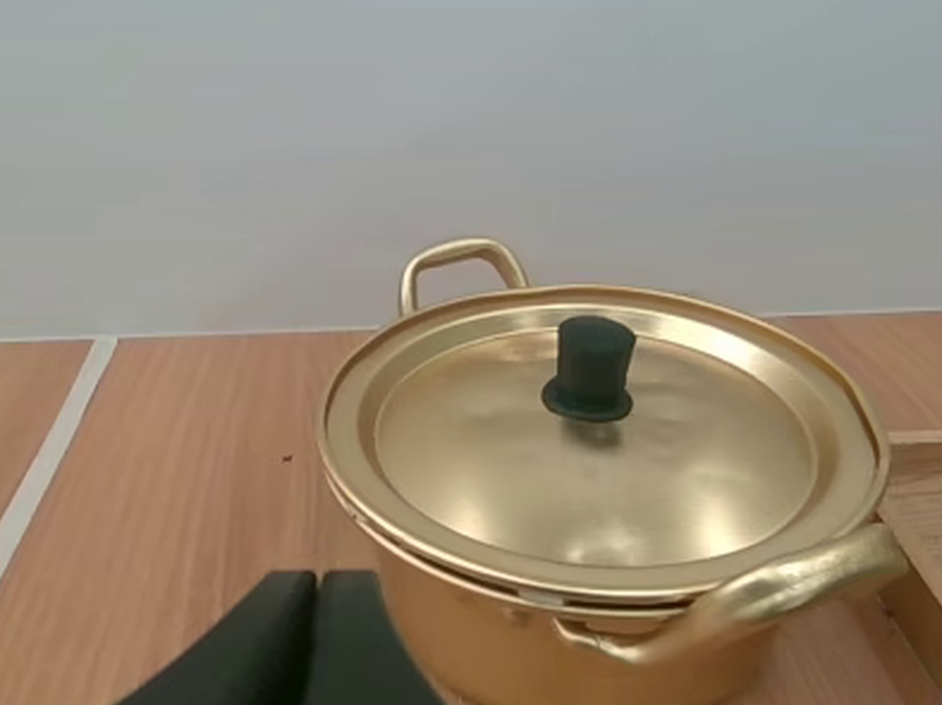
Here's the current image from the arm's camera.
The black knob or the pot @ 603,483, which is larger in reality?
=> The pot.
To get to the gold lid, must the black knob move right or left in the picture?
=> Right.
If the pot @ 603,483 were picked up and set down at the gold lid, which way would it have moved across the image: left or right?
=> Right.
